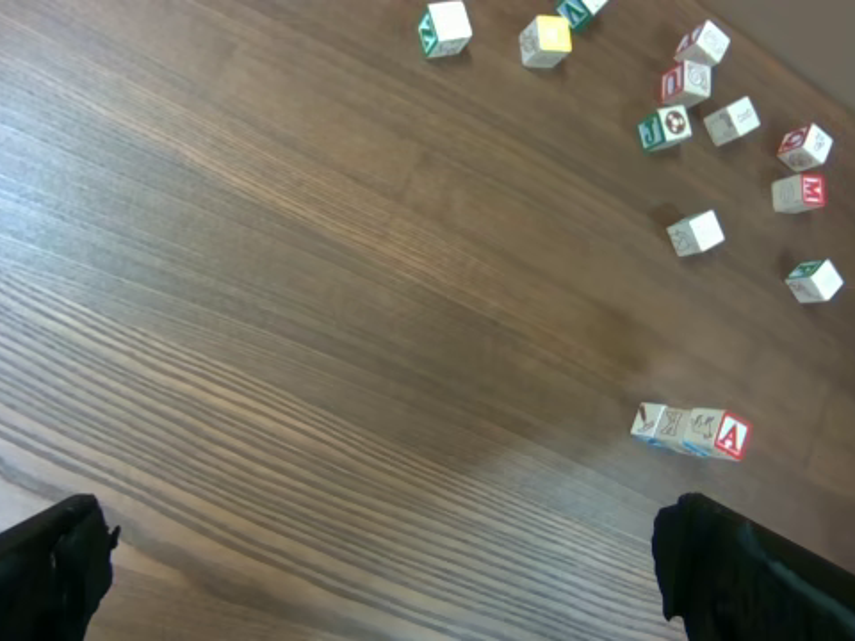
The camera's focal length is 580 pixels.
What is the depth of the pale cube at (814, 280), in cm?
55.2
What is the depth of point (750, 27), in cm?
57.8
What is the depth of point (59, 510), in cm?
8.4
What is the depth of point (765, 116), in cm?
58.2
